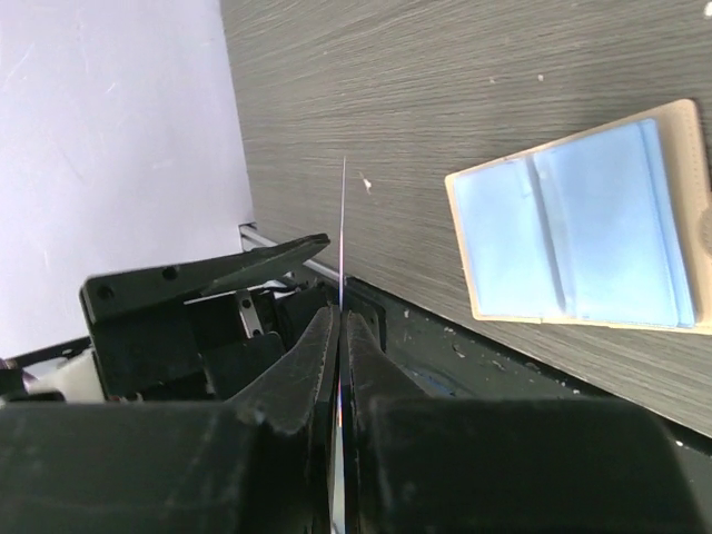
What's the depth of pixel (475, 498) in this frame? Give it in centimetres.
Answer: 3.0
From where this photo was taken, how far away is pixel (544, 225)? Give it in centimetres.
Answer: 27.3
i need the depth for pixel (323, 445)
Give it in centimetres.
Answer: 7.0
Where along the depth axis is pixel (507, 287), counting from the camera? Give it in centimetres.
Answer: 31.0
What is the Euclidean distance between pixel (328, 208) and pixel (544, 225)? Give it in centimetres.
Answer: 27.5
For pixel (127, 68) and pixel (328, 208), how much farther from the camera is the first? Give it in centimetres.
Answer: 13.0
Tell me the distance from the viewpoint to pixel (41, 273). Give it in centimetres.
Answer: 64.2
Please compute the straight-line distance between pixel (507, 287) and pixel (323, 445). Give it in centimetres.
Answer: 26.1
